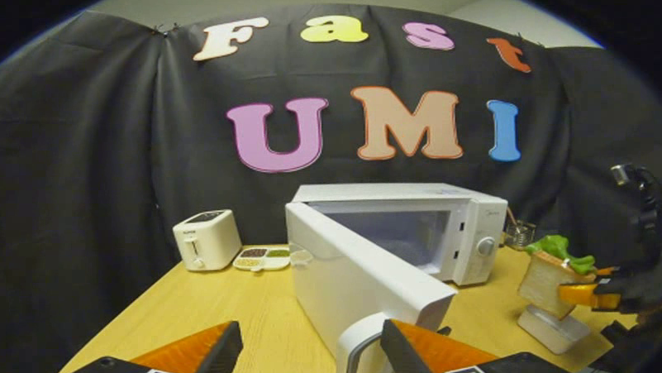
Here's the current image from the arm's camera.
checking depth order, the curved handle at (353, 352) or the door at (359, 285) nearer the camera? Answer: curved handle
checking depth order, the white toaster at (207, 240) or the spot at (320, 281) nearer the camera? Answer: spot at (320, 281)
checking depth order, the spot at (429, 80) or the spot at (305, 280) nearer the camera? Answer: spot at (305, 280)
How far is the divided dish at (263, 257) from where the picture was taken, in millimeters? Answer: 718
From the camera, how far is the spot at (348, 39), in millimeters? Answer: 740
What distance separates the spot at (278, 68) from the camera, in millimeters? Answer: 745
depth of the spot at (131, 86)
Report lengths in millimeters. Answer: 632
